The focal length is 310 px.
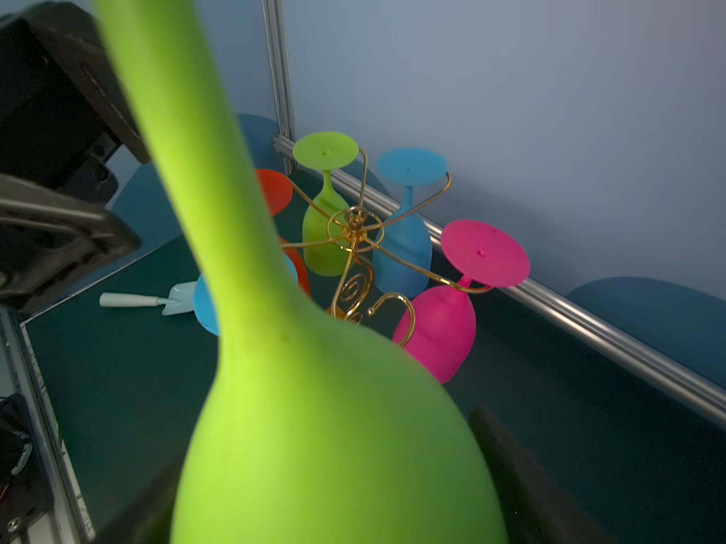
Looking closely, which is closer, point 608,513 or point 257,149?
point 608,513

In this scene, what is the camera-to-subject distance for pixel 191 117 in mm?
46

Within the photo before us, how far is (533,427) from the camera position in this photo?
0.512 m

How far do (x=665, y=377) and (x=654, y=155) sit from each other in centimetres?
32.0

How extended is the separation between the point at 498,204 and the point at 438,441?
1.915 feet

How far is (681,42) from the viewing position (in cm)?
34.1

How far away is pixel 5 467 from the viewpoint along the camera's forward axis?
15.80 inches

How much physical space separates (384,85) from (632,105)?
38.9 cm

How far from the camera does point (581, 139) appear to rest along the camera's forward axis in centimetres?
44.7

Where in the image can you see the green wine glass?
(304, 400)

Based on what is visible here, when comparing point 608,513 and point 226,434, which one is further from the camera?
point 608,513

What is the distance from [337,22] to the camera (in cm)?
58.2

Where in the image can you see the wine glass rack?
[354,225]

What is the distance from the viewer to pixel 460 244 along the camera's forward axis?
10.78 inches

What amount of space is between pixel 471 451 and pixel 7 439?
25.22 inches

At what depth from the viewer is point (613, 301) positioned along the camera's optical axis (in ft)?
1.799

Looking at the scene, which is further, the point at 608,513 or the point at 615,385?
the point at 615,385

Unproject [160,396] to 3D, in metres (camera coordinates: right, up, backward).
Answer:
(-0.338, -0.193, -0.498)

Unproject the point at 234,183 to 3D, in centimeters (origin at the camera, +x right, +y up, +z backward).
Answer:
(-2.3, 1.5, -5.1)
